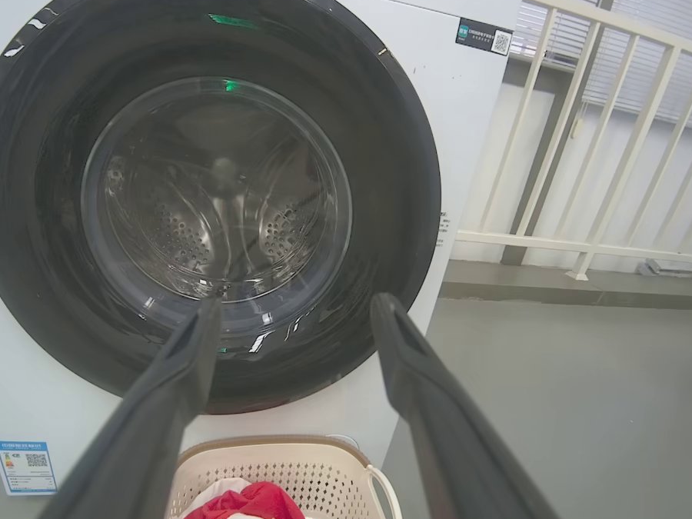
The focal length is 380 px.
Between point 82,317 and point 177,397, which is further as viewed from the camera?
point 82,317

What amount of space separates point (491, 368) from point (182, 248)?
100.6cm

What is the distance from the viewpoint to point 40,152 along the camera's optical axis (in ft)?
1.080

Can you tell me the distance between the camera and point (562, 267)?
2.032 meters

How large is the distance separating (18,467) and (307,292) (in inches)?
19.74

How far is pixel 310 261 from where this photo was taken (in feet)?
1.672

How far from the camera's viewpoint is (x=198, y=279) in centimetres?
49.1

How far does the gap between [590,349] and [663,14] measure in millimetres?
1389

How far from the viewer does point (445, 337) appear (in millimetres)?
1291

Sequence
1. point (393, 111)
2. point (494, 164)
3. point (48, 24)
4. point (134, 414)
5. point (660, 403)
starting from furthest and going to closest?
point (494, 164) → point (660, 403) → point (393, 111) → point (48, 24) → point (134, 414)

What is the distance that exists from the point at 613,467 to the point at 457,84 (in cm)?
91.6

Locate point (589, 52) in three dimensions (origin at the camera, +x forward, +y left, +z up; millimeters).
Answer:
(1566, -942, 804)

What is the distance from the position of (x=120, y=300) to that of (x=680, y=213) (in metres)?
2.495

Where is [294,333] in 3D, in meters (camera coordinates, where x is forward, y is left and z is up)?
(0.492, 0.069, -0.100)

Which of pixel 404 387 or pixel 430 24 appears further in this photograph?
pixel 430 24

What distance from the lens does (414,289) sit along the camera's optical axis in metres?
0.483

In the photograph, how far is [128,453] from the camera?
5.6cm

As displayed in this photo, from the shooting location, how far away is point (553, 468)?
2.724 ft

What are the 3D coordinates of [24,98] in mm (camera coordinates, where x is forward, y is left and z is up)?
(302, 289, 148)

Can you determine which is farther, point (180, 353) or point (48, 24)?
point (48, 24)

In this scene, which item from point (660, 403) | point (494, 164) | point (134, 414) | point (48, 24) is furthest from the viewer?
point (494, 164)

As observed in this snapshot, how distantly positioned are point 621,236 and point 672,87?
66.9cm

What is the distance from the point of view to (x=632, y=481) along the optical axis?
83.7cm
